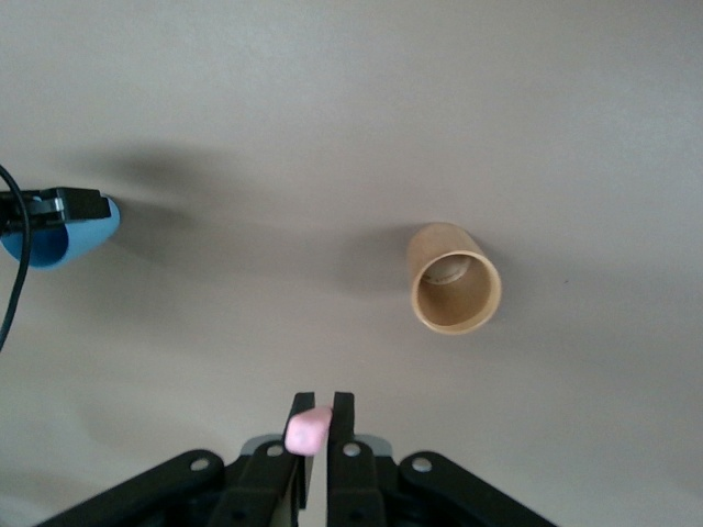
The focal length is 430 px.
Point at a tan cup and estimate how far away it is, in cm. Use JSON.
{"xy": [455, 282], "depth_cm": 47.9}
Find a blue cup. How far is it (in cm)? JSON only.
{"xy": [55, 246], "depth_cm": 45.0}
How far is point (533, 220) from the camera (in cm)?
48.2
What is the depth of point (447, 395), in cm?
56.4
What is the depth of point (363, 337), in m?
0.547
